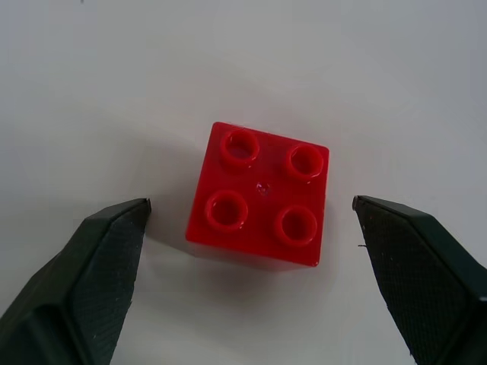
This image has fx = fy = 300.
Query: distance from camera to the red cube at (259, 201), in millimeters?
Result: 86 millimeters.
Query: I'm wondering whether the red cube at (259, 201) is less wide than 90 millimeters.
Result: Yes.
